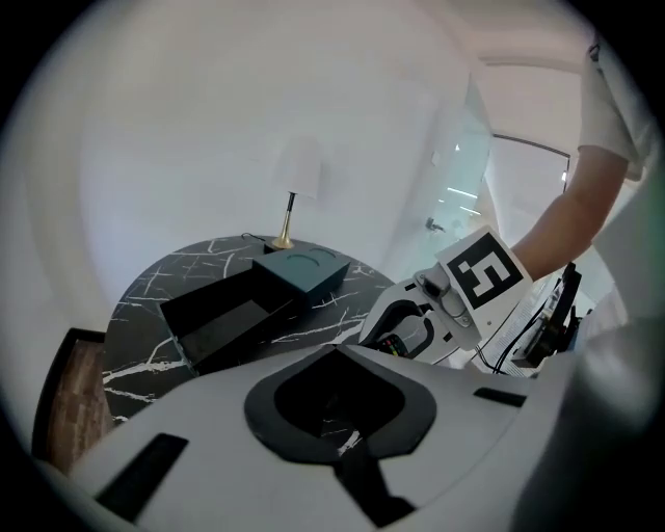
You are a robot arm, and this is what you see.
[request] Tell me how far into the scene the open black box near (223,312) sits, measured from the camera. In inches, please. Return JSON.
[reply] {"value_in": 10}
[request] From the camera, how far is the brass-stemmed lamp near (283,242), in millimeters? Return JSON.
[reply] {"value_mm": 546}
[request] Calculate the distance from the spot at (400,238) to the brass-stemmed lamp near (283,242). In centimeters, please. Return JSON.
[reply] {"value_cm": 81}
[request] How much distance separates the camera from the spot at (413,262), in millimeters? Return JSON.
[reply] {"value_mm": 1198}
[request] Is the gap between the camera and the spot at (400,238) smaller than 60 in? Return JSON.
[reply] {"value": true}
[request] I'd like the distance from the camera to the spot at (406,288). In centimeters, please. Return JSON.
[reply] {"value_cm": 19}
